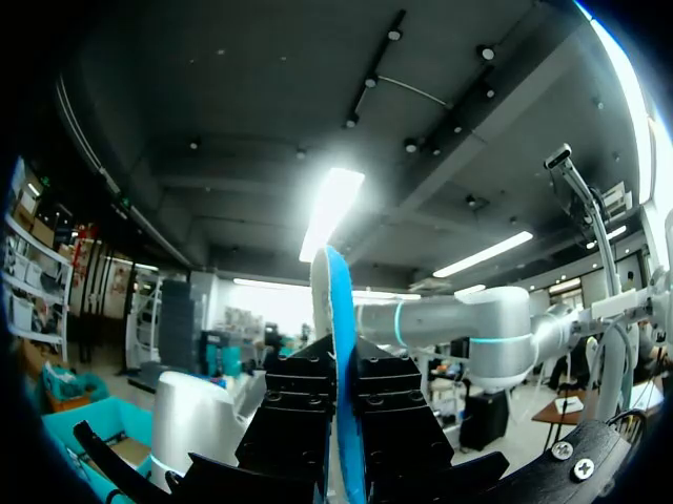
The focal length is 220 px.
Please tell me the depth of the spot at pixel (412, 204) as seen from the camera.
2.851 m.
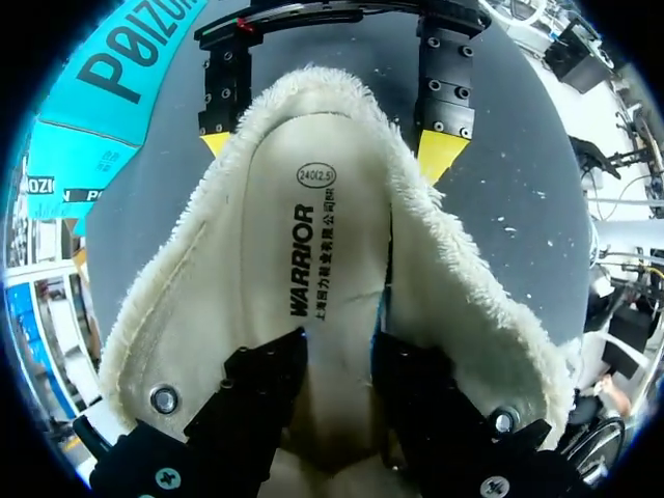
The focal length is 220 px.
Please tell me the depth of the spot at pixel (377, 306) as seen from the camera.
0.099 m.
